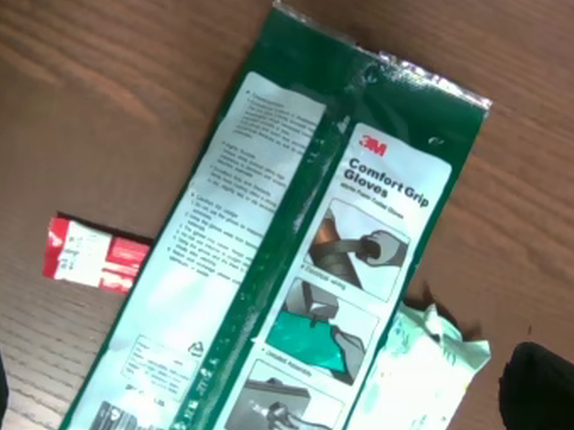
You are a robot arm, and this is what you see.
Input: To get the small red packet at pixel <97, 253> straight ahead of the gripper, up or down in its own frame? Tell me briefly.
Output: It's down in the gripper's frame.
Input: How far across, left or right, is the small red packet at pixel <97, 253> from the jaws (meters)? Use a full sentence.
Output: Compared with the fingertips, the small red packet at pixel <97, 253> sits off to the side by 0.086 meters to the left.
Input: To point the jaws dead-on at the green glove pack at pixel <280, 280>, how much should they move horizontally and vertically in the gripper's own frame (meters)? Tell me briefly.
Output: Shift 0.016 meters to the right and 0.105 meters down.
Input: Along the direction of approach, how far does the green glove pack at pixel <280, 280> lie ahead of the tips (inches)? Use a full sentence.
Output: The gripper's remaining advance to be level with the green glove pack at pixel <280, 280> is 6.7 inches.
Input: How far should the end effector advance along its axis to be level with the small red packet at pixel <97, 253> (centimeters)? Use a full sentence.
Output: In the gripper's forward direction, the gap from the tips to the small red packet at pixel <97, 253> measures 18.9 centimeters.
